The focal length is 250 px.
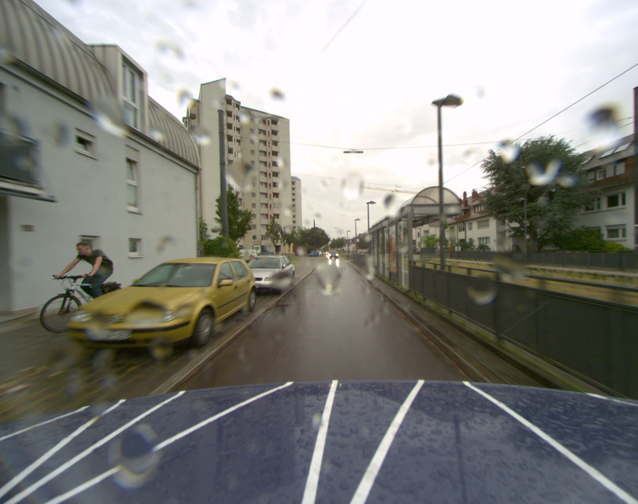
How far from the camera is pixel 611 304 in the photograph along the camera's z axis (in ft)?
21.1

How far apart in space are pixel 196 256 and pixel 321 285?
21.2 feet

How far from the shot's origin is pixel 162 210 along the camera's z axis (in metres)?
10.8

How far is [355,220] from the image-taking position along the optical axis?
26.7 m

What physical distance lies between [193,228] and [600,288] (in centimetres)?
1706

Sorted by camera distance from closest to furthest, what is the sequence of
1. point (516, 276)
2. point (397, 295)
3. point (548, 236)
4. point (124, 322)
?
point (124, 322)
point (397, 295)
point (516, 276)
point (548, 236)

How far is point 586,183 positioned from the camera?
20.6 meters

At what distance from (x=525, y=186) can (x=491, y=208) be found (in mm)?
4362

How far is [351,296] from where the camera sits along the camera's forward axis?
9050 mm

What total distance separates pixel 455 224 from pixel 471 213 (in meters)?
5.18

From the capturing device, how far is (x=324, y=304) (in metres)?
8.09

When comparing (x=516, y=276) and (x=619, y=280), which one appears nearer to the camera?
(x=619, y=280)

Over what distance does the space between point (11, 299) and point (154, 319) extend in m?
4.91

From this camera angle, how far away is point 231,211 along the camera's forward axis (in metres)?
20.8

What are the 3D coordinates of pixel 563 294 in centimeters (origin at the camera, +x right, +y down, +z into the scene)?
(802, 139, 783)

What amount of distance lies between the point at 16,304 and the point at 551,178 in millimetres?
31366

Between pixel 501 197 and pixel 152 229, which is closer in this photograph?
pixel 152 229

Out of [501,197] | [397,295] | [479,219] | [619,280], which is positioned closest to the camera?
[397,295]

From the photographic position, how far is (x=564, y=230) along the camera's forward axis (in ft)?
84.3

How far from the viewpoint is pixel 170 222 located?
37.1ft

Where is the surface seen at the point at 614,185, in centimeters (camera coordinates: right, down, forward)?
(2551, -574, 2039)

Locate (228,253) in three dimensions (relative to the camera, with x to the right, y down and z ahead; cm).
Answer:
(-558, 12, 1616)

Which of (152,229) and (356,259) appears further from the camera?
(356,259)
